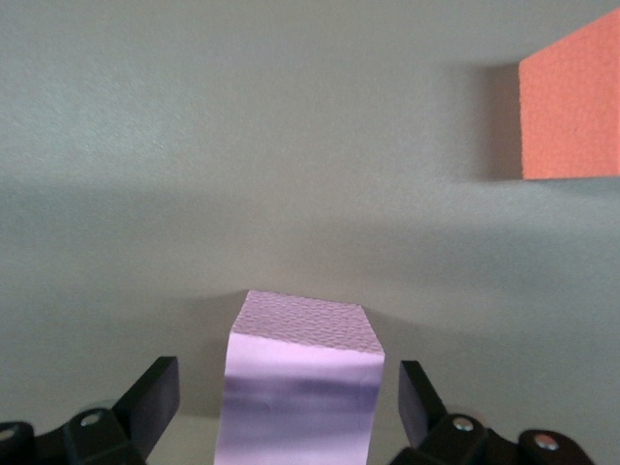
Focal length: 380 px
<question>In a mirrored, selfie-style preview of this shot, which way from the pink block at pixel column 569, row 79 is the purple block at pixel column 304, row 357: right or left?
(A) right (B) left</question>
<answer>(A)</answer>
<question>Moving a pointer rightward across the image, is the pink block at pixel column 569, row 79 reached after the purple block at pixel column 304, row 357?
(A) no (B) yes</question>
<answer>(B)</answer>
